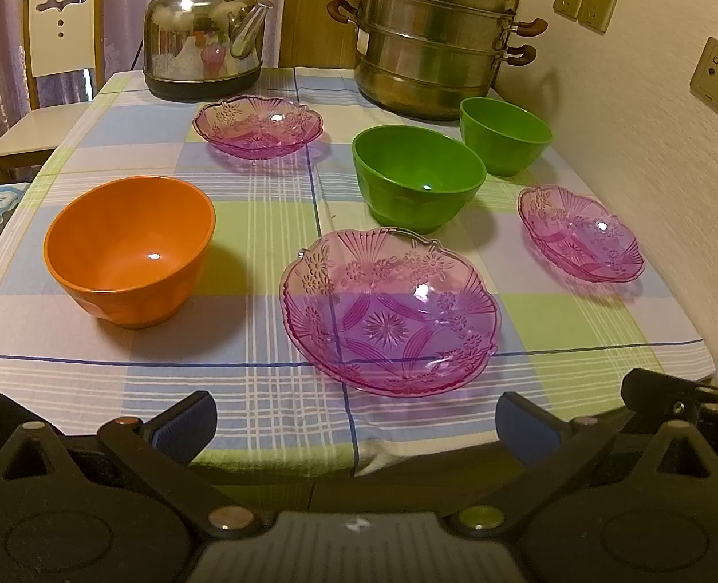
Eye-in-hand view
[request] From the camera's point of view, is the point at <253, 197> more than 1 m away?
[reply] Nope.
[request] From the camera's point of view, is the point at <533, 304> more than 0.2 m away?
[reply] Yep.
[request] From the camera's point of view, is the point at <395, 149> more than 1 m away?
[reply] Nope.
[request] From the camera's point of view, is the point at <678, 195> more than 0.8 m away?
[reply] Nope.
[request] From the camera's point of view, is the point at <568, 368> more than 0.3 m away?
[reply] Yep.
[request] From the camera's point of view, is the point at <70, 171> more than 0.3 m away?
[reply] Yep.
